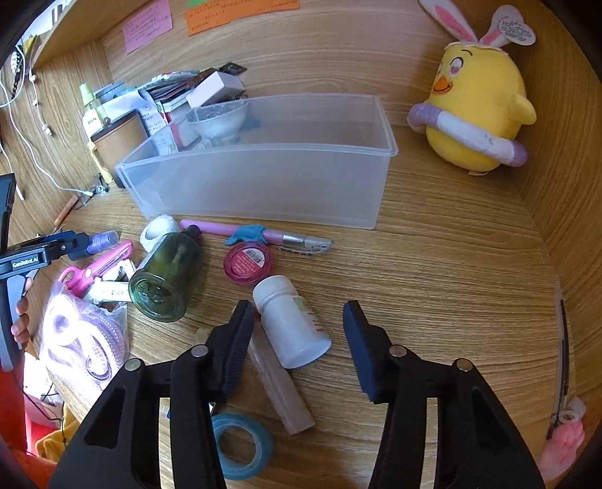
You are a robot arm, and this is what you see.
**So that the arms' paths don't cross, which object should the left-hand arm in the image handle, the white pill bottle at pixel (295, 333) or the yellow plush chick?**
The white pill bottle.

**To crop away whatever lies beyond the yellow plush chick, on the side opposite the white pill bottle at pixel (295, 333), which edge of the image would you trim, left or right?**
Right.

**With only the camera's flash as light, would the blue tape roll receive less flash light than the yellow plush chick?**
No.

**Using the usual image convention with the origin at the top-left corner, which has a greater row index: the yellow plush chick or the white pill bottle at pixel (295, 333)?**
The white pill bottle.

**In top-left-origin pixel coordinates, is the y of the yellow plush chick minus the y of the white pill bottle at pixel (295, 333) positive or negative?**
Negative.

**Pulled directly away from the camera, would the blue tape roll lead the way ahead of the yellow plush chick?**
No.

